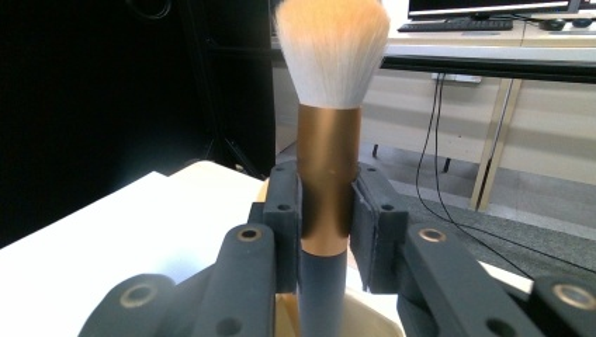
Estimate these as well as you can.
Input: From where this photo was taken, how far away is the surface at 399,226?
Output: 0.073 metres
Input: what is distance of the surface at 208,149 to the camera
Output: 1.586 metres
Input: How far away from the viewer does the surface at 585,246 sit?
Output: 1.139 metres
